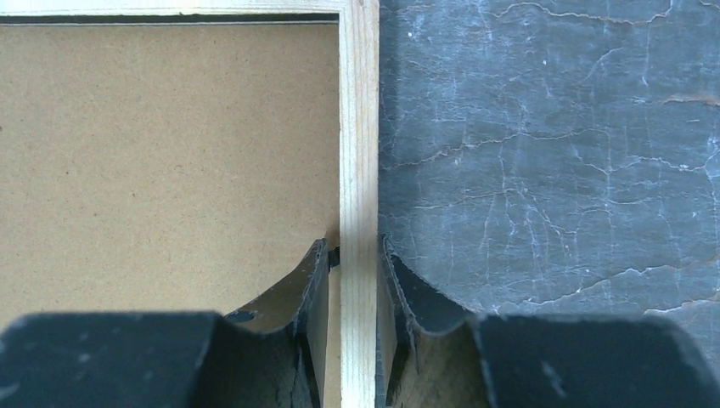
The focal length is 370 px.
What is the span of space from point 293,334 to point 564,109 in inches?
5.83

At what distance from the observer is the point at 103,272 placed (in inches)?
6.41

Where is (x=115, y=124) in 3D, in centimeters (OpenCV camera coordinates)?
(-10.3, -3.4, 15.6)

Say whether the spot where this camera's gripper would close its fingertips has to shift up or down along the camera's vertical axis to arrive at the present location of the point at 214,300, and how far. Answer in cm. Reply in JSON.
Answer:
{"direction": "down", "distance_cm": 2.6}

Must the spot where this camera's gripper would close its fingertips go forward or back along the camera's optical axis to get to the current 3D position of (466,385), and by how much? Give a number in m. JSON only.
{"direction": "back", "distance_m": 0.104}

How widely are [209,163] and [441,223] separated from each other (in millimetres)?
105

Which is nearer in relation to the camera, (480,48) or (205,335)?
(205,335)

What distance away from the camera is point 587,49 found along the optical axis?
0.500 ft

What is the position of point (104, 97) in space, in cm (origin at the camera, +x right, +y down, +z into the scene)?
(-10.7, -4.6, 15.4)

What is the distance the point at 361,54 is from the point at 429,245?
0.282ft

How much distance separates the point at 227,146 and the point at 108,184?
0.06 metres

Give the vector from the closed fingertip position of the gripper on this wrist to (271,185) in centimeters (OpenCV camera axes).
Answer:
(-3.6, -2.5, 0.9)

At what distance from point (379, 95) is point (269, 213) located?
0.228ft

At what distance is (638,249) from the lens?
163mm

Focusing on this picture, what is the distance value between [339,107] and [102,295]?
0.14 metres

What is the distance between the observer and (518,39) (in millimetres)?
153

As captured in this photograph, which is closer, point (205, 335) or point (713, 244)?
point (205, 335)

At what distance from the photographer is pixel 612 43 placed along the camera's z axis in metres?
0.15

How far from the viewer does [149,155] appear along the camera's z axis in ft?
0.52

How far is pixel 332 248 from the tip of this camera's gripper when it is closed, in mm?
17

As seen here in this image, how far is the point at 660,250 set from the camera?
0.535 ft

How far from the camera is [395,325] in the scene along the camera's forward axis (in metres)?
0.09

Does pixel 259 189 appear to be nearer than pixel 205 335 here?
No

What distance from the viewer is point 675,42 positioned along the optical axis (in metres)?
0.15

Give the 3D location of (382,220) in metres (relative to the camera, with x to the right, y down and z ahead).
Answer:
(0.011, 0.007, 0.164)
